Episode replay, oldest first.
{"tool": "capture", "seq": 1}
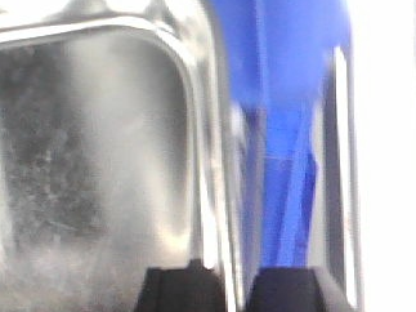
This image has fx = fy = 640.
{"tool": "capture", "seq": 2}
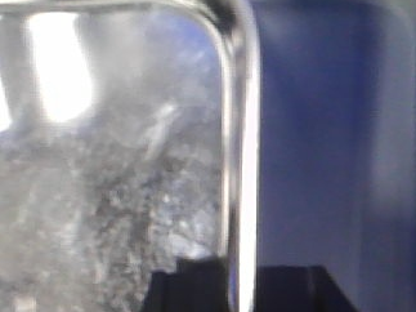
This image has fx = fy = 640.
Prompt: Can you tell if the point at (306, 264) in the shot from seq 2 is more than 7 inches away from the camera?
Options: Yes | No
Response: Yes

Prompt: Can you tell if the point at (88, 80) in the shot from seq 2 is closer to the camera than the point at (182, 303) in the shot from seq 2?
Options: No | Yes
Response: No

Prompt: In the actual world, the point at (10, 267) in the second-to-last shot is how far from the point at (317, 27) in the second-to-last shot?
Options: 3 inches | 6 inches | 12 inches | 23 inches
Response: 6 inches

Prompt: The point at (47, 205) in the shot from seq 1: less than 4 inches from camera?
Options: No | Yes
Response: No

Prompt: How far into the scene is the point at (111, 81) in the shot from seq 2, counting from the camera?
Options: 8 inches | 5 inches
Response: 8 inches

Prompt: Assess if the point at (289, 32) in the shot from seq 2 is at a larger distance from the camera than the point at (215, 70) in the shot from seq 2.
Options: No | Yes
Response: Yes

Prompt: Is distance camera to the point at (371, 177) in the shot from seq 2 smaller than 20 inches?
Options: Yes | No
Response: Yes

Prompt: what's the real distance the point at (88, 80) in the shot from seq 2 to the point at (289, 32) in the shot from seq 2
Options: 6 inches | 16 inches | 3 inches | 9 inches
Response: 3 inches

